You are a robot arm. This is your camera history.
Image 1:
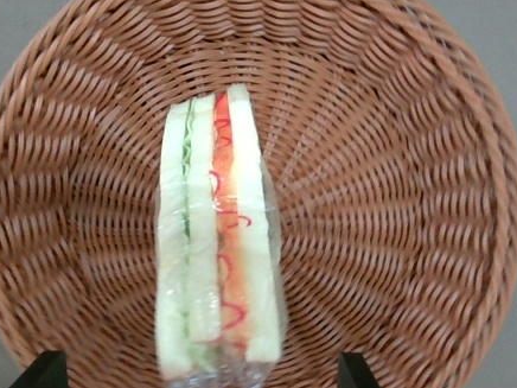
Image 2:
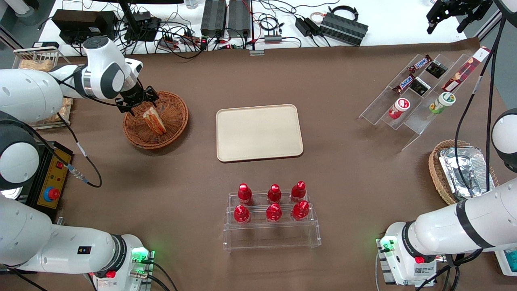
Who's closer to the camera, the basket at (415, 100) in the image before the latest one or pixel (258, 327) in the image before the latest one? Pixel (258, 327) in the image before the latest one.
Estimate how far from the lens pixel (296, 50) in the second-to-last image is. 27.1 cm.
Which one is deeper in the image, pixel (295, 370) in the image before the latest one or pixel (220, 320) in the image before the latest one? Pixel (295, 370) in the image before the latest one.
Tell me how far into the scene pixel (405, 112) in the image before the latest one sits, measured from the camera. 26.8 cm.
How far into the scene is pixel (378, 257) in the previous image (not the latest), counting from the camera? 28.4 cm.
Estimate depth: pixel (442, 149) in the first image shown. 26.1 cm.
